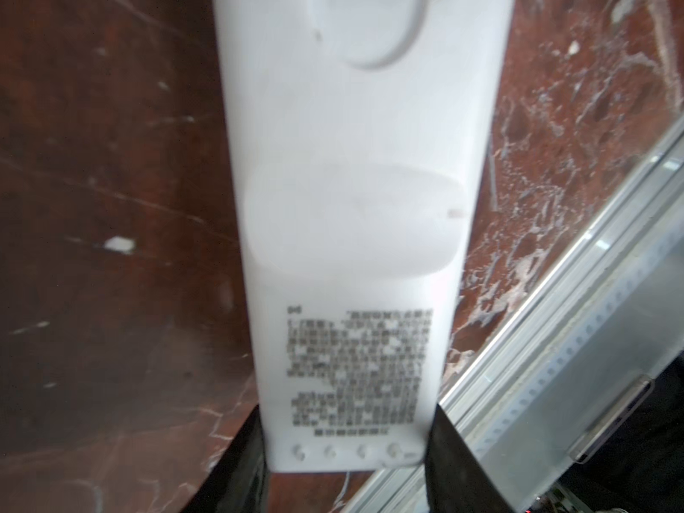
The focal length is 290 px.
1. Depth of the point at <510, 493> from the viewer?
15.6 inches
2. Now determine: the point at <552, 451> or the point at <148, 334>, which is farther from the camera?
the point at <552, 451>
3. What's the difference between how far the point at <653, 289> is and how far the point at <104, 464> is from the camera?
6.2 inches
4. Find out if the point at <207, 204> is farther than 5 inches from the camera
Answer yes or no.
no
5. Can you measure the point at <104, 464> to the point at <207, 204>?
3.7 inches
